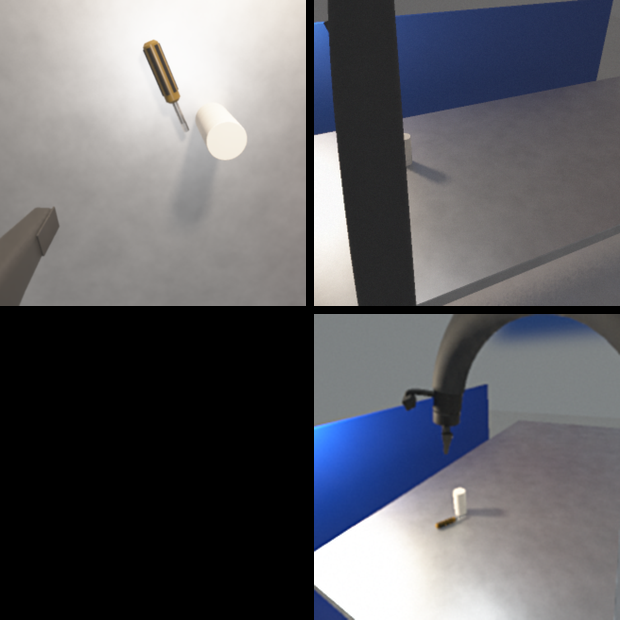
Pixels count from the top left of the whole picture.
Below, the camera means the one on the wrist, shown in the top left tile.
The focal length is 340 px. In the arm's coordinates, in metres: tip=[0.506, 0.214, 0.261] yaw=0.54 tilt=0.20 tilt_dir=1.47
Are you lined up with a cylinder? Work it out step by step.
Cylinder: at (220, 132)
Where the gripper would land: (165, 95)
Error right in the picture ≈ 0.045 m
Error up in the picture ≈ -0.020 m
Picture right, in the arm's axes = (cos(yaw), sin(yaw)) = (cos(0.54), sin(0.54)) = (0.858, 0.514)
Picture up, in the arm's axes = (-sin(yaw), cos(yaw)) = (-0.514, 0.858)
Move = error right × picture right + error up × picture up = 0.045 × (0.858, 0.514) + (-0.020) × (-0.514, 0.858) = (0.049, 0.006) m
Target = tip + move = (0.506, 0.214) + (0.049, 0.006) = (0.555, 0.220) m
Distance to move = √(0.049² + 0.006²) = 0.049 m
Lined up (within 0.02 m)? 0.049 ≥ 0.02, so no
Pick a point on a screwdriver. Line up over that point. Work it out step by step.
Screwdriver: at (164, 77)
Where the gripper would land: (165, 95)
Error right in the picture ≈ -0.001 m
Error up in the picture ≈ 0.018 m
Picture right, in the arm's axes = (cos(yaw), sin(yaw)) = (cos(0.54), sin(0.54)) = (0.858, 0.514)
Picture up, in the arm's axes = (-sin(yaw), cos(yaw)) = (-0.514, 0.858)
Move = error right × picture right + error up × picture up = -0.001 × (0.858, 0.514) + 0.018 × (-0.514, 0.858) = (-0.010, 0.015) m
Target = tip + move = (0.506, 0.214) + (-0.010, 0.015) = (0.496, 0.229) m
Distance to move = √((-0.010)² + 0.015²) = 0.018 m
Lined up to begin with (within 0.02 m)? 0.018 < 0.02, so yes
